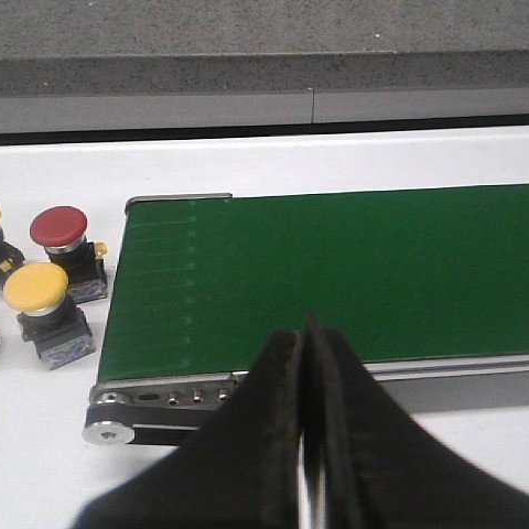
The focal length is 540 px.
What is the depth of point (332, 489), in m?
0.072
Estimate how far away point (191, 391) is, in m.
0.310
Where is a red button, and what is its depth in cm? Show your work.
Position in the image: (57, 226)
Edge pixels: (31, 226), (86, 226)
Apparent size = 86 - 31 = 55 px
Real size ≈ 3.7 cm
Depth = focal length · real size / apparent size = 540 · 3.7 / 55 = 36.3 cm
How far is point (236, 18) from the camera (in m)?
0.555
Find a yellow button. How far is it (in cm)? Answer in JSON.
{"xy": [35, 285], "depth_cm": 34.4}
